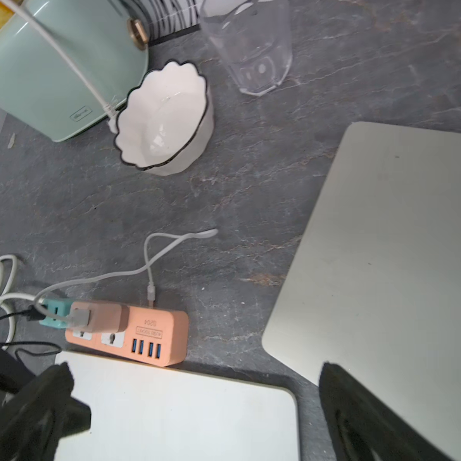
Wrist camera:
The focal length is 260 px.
The white bowl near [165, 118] is located 33.4 centimetres from the end effector's fingertips.
The approach-axis offset between the TCP and the orange power strip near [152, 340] is 12.7 centimetres.
To bring the tool in line with the orange power strip, nudge it left.
